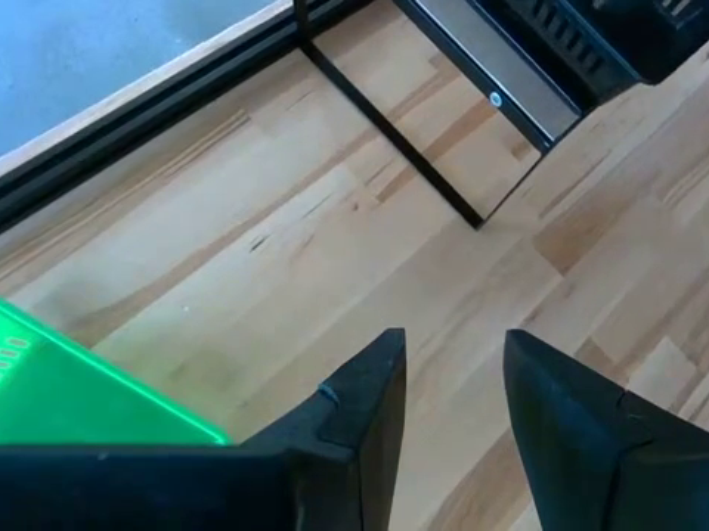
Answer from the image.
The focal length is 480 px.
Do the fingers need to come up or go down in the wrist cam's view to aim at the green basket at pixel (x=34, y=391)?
down
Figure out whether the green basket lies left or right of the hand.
left
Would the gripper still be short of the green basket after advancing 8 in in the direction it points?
no
